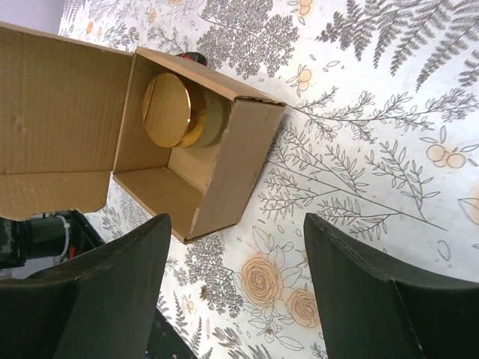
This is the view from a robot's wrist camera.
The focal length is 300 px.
**If I pad the canvas so the box seen at (x=72, y=127) ends up centred, which side needs no padding, left or right? Answer in JSON.**
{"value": "right"}

**Where should a robot be, right or left of the box seen at (x=72, y=127), to push it away from the side edge of the picture it's nearest? Answer in JSON.**
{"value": "left"}

